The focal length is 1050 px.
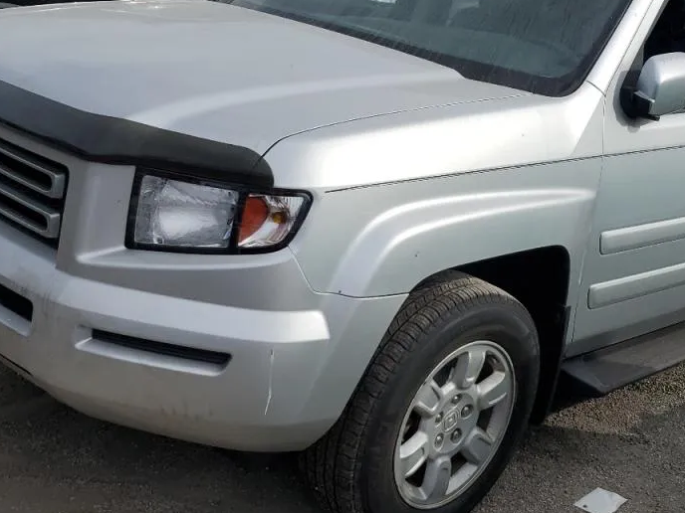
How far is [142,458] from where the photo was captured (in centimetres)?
331

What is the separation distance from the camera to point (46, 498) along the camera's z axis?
3.04 meters

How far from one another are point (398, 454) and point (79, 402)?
85cm

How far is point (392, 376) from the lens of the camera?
2.66 meters

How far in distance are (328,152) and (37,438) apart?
1529mm

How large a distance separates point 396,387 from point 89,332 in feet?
2.52

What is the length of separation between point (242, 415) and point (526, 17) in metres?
1.62

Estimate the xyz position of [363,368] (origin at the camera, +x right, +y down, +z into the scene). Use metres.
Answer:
(0.05, 0.27, 2.59)

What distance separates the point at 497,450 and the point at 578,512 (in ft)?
1.36

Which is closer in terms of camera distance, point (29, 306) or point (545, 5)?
point (29, 306)

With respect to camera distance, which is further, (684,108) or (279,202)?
(684,108)

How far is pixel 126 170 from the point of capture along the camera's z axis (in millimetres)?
2432

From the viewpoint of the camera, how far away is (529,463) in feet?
11.8

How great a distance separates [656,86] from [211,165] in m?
1.39

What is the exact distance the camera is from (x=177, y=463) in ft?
10.8

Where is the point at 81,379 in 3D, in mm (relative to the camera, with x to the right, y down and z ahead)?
(-610, 286, 2501)

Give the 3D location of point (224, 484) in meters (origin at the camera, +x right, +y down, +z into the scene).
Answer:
(-0.35, 0.69, 3.22)

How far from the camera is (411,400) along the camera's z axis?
2747 millimetres

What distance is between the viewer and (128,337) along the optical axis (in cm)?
245

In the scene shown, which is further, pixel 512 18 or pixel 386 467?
pixel 512 18

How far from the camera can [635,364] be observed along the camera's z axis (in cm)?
349
